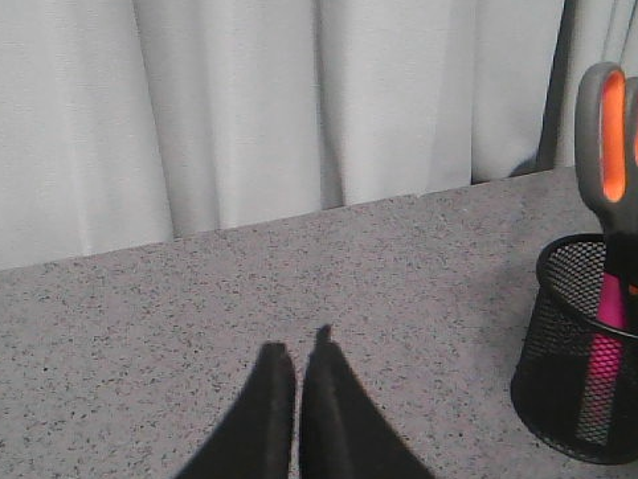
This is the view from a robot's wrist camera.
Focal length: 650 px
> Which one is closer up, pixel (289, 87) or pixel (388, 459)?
Pixel (388, 459) is nearer.
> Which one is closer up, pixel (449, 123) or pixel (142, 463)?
Pixel (142, 463) is nearer.
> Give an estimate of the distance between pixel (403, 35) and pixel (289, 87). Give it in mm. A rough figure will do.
I get 97 millimetres.
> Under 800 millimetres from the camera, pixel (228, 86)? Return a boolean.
true
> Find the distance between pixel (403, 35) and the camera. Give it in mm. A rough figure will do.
I'd say 500 millimetres.
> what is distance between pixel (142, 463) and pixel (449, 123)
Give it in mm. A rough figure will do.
Around 369 millimetres.
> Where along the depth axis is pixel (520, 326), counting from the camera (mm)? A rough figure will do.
Approximately 459 millimetres.
